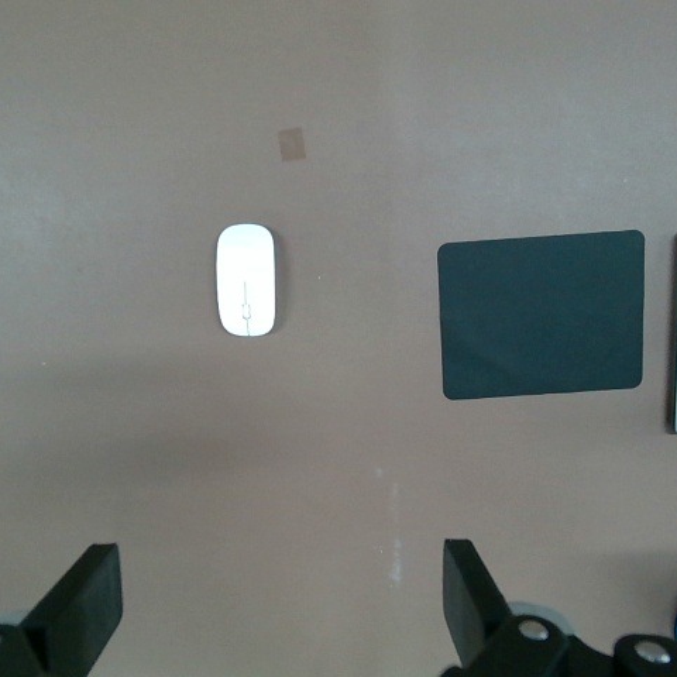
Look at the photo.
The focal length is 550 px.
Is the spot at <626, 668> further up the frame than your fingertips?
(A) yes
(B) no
B
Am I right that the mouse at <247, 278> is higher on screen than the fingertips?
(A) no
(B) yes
B
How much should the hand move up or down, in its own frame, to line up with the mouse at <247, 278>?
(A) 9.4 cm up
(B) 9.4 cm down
A
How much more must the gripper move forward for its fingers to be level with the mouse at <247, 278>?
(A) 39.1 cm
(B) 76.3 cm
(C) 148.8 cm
A
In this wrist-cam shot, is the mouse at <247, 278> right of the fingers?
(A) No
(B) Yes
A
